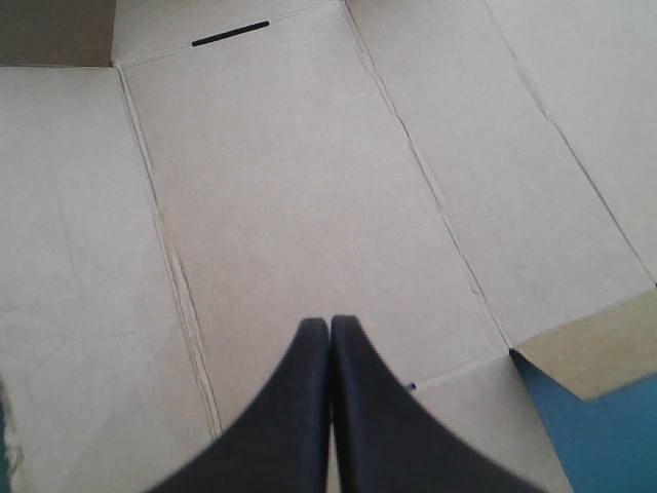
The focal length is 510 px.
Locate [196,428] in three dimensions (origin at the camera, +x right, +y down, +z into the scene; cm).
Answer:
(-7.4, 12.0, 29.6)

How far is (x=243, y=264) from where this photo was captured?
1.078ft

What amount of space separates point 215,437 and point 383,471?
26.1cm

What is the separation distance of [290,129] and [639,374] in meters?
0.250

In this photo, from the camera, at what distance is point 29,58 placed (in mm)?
373

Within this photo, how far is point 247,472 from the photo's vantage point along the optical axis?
62 mm

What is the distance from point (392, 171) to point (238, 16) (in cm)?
17.4

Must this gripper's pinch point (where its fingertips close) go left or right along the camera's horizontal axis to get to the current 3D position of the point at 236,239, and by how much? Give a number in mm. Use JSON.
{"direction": "left", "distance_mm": 59}

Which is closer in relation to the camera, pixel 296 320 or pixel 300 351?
pixel 300 351

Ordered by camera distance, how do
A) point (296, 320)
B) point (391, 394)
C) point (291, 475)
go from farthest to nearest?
point (296, 320) > point (391, 394) > point (291, 475)

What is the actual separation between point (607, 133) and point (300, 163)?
21.6 cm

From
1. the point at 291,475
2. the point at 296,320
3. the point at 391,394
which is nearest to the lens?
the point at 291,475

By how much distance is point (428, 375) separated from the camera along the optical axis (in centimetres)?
30.5

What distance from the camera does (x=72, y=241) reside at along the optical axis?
0.334 meters

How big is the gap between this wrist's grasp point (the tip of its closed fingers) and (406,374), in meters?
0.201

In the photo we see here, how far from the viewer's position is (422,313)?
318 millimetres

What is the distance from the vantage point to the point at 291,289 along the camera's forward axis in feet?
1.060

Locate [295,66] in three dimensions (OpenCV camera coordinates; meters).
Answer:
(-0.022, -0.116, 0.380)

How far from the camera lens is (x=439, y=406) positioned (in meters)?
0.299

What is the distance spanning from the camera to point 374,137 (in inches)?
14.14

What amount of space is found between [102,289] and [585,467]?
305mm

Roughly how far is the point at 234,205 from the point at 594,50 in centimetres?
28.9

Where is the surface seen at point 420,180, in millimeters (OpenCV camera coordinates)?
(66, -28, 349)

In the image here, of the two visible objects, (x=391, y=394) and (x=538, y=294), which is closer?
(x=391, y=394)

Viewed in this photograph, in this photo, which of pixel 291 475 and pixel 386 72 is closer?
pixel 291 475

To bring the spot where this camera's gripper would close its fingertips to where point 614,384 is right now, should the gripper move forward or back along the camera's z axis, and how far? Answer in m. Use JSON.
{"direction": "forward", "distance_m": 0.106}

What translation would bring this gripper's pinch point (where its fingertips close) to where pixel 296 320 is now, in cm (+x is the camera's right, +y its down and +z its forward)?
(-1.9, 3.1, 19.6)
